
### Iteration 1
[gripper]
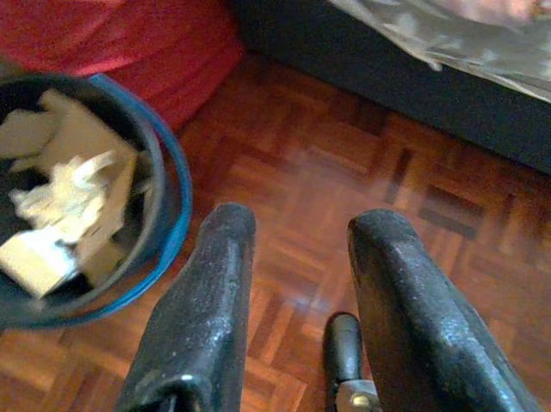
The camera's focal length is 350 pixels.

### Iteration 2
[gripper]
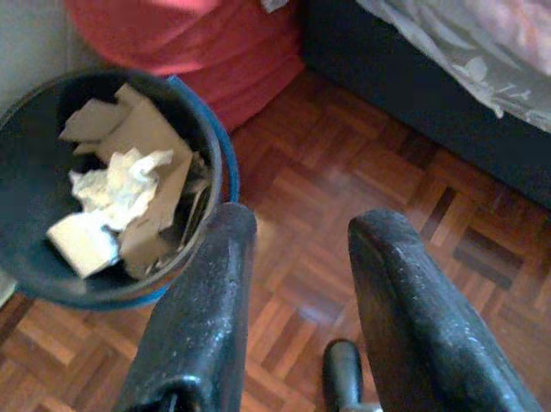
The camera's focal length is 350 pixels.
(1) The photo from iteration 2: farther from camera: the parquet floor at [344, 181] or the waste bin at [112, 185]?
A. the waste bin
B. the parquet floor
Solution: B.

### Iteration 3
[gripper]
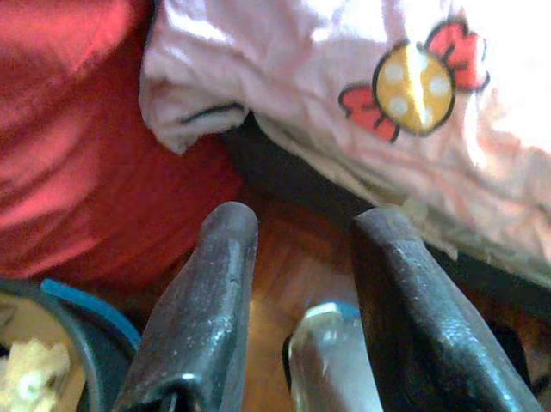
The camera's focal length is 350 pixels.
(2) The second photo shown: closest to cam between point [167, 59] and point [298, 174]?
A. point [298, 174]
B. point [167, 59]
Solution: B.
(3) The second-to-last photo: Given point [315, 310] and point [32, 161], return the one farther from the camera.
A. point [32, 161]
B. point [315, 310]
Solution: B.
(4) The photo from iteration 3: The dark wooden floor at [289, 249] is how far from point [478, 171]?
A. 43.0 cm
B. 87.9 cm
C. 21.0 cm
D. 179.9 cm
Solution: A.
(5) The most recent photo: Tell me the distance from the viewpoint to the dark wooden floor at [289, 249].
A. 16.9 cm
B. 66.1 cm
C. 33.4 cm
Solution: B.
